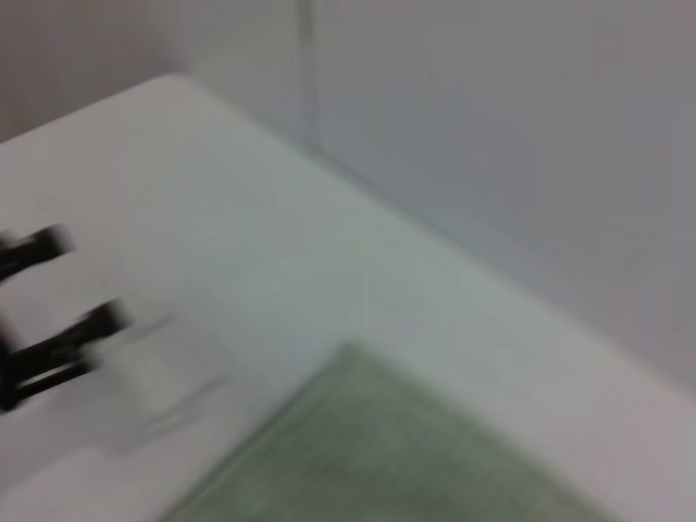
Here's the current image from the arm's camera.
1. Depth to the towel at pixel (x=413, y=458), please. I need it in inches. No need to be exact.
I'd say 17 inches.
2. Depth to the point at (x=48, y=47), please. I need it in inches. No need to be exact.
It's about 38 inches away.
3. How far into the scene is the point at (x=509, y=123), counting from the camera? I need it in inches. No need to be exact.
I'd estimate 18 inches.
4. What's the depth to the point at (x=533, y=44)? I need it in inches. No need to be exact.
Approximately 16 inches.
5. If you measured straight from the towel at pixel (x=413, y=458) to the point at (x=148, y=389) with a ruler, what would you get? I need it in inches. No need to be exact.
Close to 7 inches.
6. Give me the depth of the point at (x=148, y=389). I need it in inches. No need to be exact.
18 inches, roughly.
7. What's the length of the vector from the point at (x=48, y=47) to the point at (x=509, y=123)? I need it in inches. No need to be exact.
Somewhere around 31 inches.
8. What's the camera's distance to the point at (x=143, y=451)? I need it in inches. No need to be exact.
I'd estimate 17 inches.
